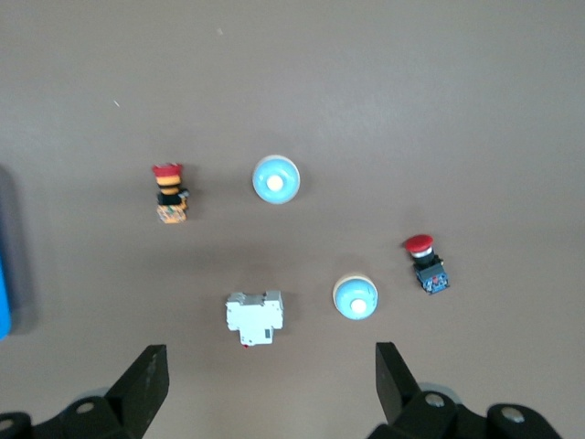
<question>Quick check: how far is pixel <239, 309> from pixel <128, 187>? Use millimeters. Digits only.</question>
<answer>233</answer>
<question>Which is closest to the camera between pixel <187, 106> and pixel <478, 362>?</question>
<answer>pixel <187, 106></answer>
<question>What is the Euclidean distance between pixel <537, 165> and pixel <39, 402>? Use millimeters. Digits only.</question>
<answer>843</answer>
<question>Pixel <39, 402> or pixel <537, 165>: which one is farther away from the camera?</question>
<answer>pixel <39, 402></answer>
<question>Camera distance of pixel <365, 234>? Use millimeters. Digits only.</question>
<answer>506</answer>
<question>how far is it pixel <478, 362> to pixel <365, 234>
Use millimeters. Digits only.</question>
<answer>277</answer>
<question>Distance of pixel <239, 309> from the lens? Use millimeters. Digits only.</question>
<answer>495</answer>
